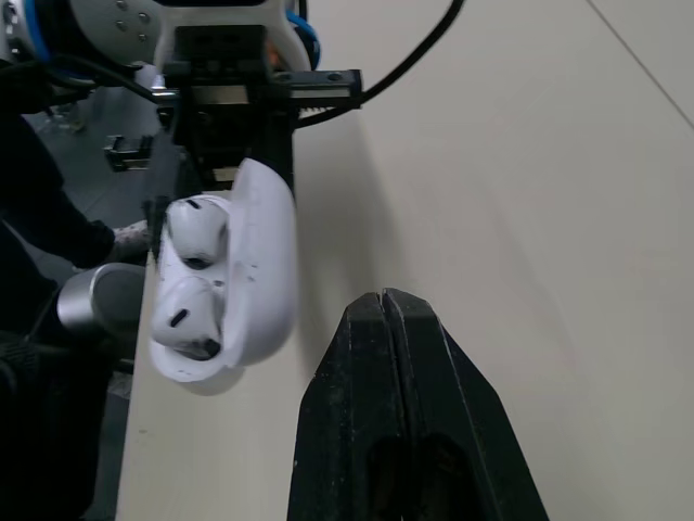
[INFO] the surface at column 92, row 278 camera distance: 423 millimeters
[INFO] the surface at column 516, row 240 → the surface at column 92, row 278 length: 395 millimeters
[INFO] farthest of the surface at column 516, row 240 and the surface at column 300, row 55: The surface at column 516, row 240
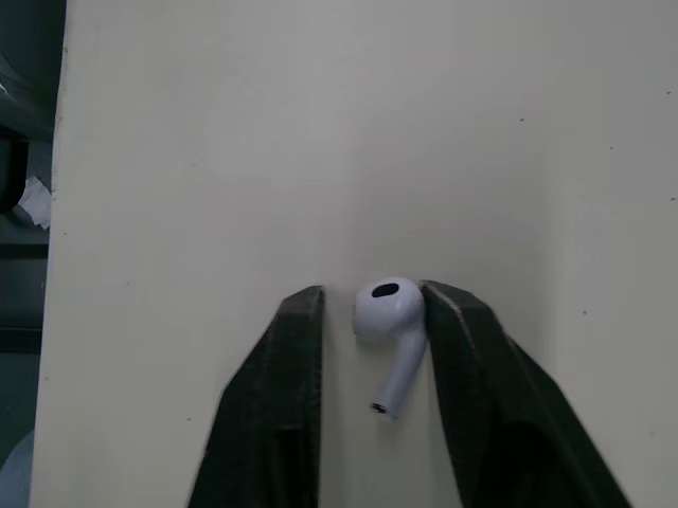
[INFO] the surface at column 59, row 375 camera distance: 106 millimeters
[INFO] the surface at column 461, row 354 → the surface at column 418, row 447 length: 36 millimeters
